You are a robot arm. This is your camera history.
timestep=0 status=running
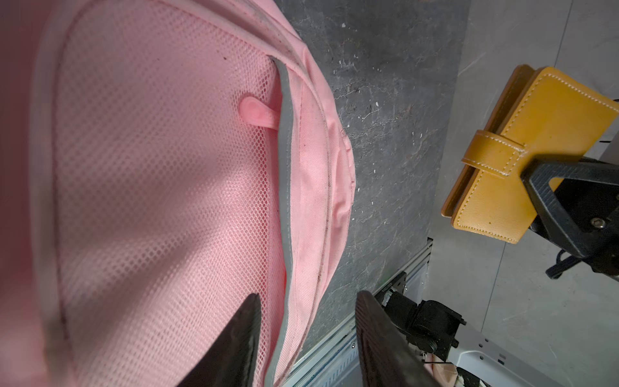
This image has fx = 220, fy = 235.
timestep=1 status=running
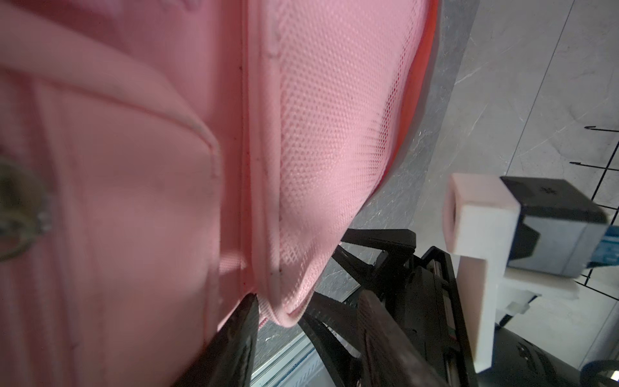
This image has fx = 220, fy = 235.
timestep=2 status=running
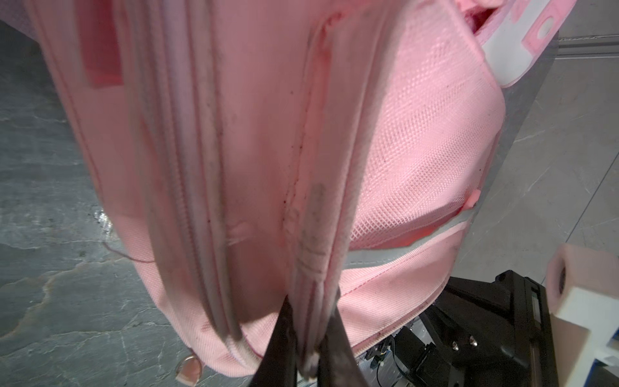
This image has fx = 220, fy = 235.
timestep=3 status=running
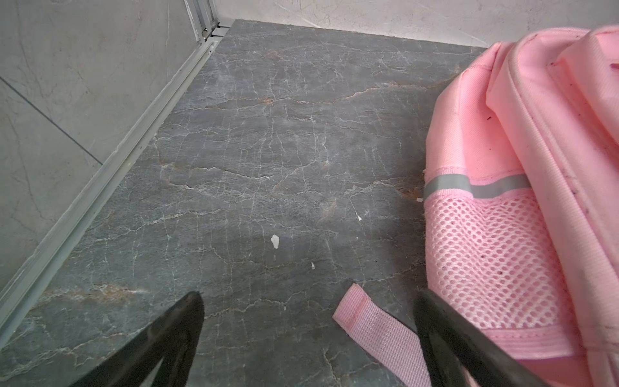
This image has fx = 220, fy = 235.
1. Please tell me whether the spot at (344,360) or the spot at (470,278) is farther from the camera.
spot at (344,360)
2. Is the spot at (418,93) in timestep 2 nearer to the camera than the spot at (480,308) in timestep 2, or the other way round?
spot at (418,93) in timestep 2
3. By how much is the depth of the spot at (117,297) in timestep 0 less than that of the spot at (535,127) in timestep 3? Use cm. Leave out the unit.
3.2
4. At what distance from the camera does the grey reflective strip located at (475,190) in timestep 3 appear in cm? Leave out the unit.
13.1
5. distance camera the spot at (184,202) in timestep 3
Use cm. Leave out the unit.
18.4
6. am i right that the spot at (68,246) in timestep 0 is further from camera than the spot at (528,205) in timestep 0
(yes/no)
No
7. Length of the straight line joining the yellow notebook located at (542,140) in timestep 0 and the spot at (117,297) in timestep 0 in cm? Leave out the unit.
25.1
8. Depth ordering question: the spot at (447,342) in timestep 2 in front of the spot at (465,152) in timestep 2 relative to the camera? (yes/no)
No
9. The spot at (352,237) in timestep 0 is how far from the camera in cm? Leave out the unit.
37.4
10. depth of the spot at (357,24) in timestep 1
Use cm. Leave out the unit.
7.5
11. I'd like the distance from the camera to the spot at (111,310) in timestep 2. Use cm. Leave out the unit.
14.7
